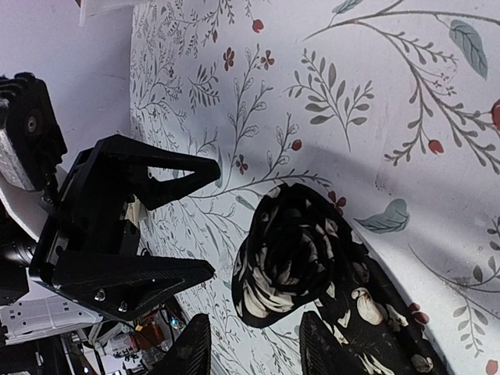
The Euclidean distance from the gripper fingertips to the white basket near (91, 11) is 303mm.
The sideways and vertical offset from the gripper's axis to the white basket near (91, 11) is 165mm left and 164mm up.
